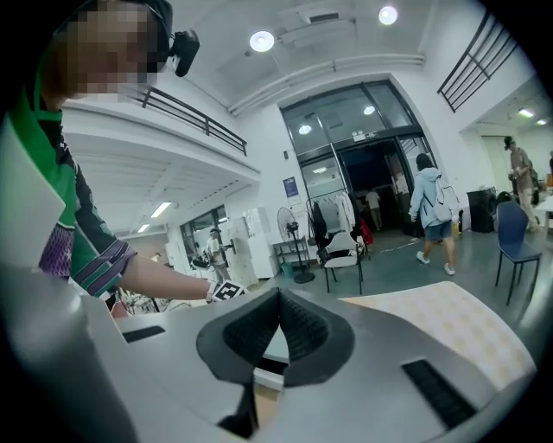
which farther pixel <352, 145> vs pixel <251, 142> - pixel <251, 142>
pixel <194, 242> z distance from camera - 1128 cm
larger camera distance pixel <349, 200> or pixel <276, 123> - pixel <276, 123>
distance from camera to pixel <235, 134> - 712 cm
